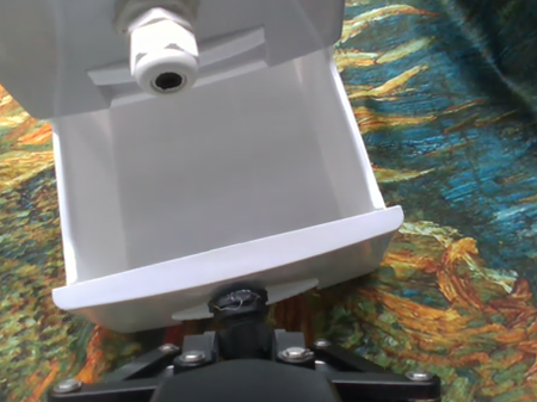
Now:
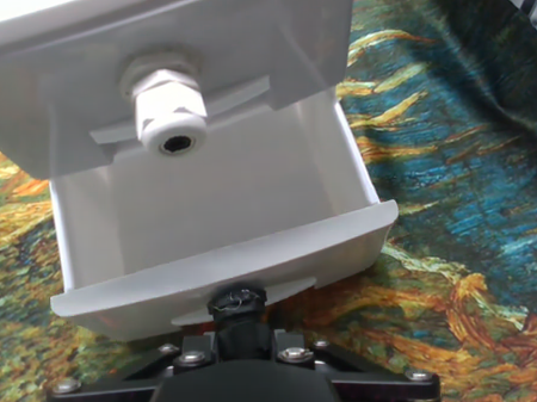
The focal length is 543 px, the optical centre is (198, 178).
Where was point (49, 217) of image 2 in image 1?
[51, 166]
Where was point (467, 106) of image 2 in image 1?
[466, 80]
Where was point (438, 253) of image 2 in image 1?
[432, 217]
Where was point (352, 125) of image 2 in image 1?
[352, 96]
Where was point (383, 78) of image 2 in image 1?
[386, 50]
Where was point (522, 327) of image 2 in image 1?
[510, 290]
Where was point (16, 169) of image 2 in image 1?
[22, 119]
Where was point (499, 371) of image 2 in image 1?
[486, 331]
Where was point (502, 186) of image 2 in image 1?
[498, 156]
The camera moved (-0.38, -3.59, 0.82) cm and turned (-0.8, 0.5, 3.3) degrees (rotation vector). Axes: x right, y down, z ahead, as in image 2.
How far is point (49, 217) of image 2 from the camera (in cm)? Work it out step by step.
In image 1: (51, 166)
Lens distortion: too large to triangulate
Depth ≈ 38.0 cm
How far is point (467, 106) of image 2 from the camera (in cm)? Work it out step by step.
In image 1: (466, 80)
Lens distortion: too large to triangulate
Depth ≈ 36.4 cm
